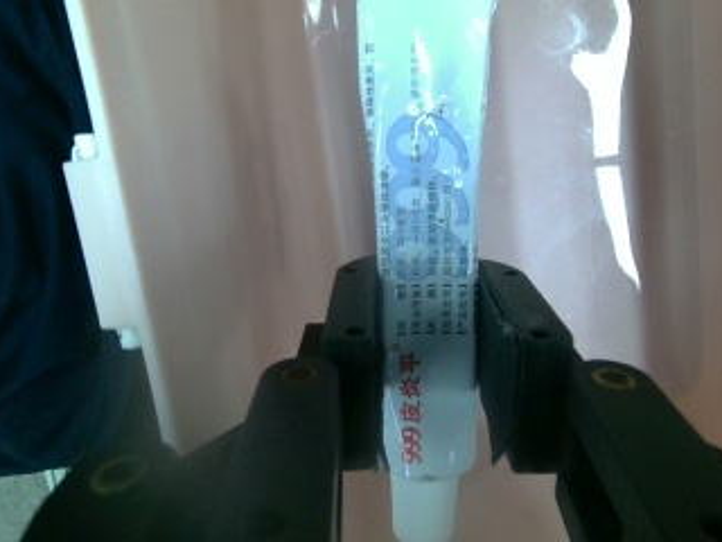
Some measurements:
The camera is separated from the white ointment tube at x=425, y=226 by 92 mm.
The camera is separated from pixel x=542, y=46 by 180 mm.
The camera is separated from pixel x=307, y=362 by 76 mm.
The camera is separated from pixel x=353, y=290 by 93 mm.
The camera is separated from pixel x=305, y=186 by 202 mm.
